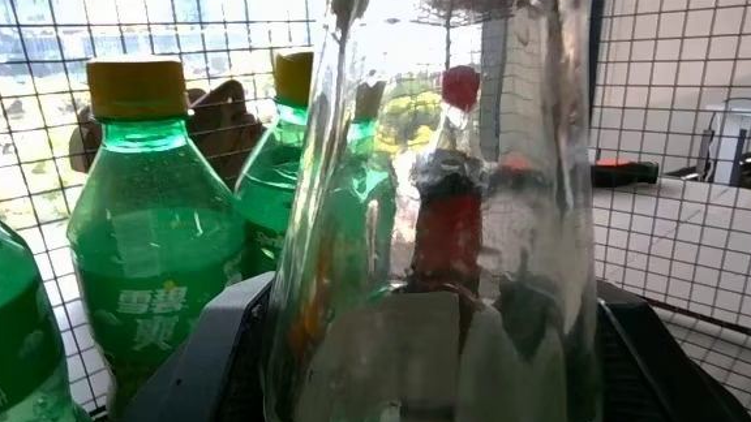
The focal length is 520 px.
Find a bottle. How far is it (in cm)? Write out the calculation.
Pixel: (155, 237)
Edge pixels: (71, 247), (235, 208)
Apparent size = √((235 - 71)² + (247 - 208)²) = 169 px
Actual size ≈ 5.5 cm
Distance from the camera = focal length · actual size / apparent size = 520 · 5.5 / 169 = 16.9 cm
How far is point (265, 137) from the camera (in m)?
0.209
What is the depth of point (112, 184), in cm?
16.5
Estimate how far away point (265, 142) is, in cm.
20.7
